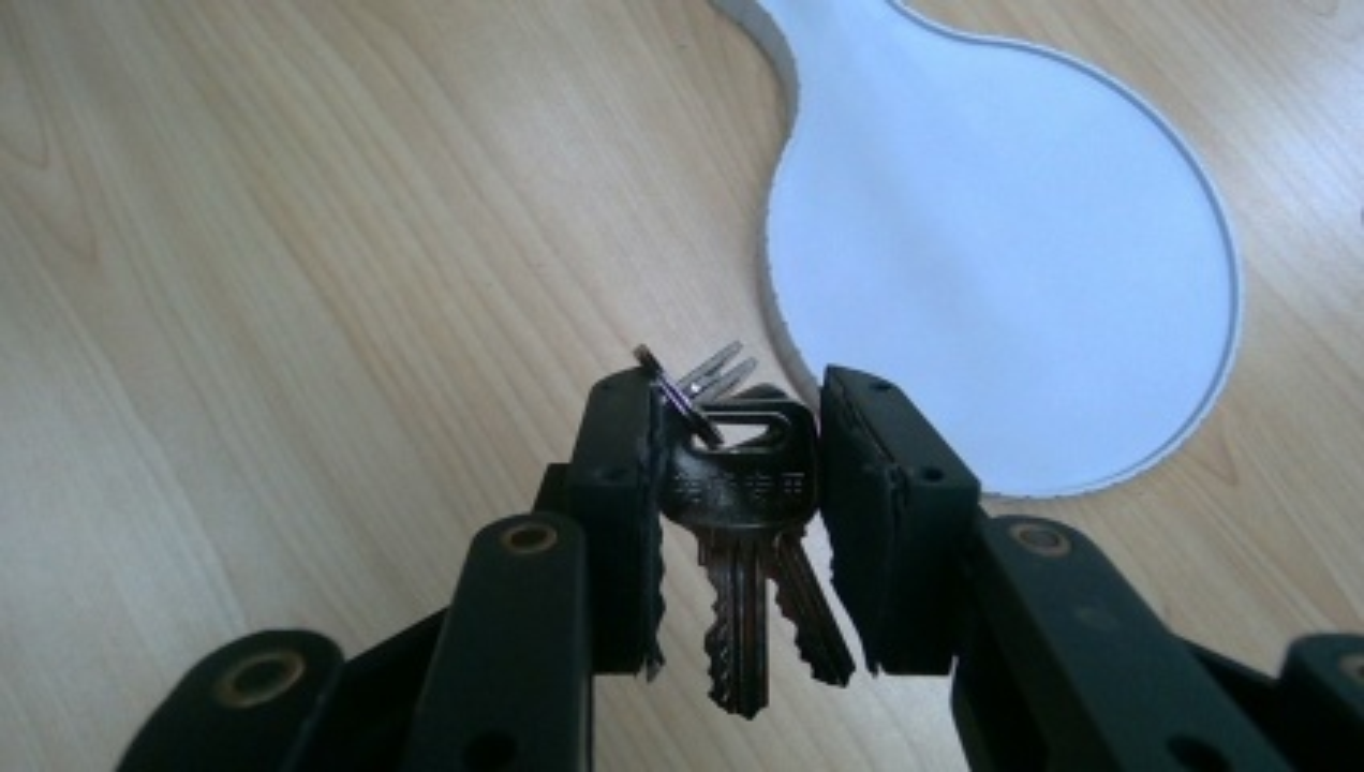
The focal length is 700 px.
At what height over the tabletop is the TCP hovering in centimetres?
The tips are 11.9cm up.

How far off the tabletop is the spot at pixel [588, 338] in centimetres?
Its height is 0.0cm.

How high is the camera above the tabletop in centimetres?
The camera is at 23.0cm.

